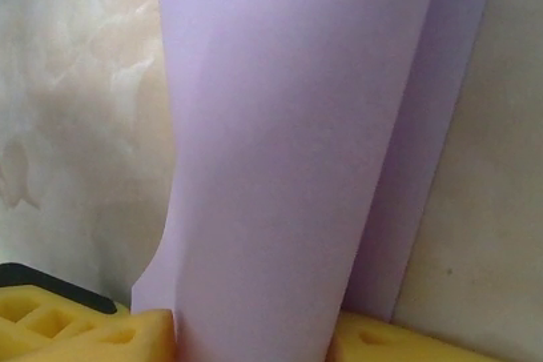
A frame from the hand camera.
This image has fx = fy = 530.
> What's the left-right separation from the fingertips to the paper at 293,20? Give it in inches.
Approximately 0.2 inches right.
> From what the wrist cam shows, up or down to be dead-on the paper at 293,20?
Up, in the image.
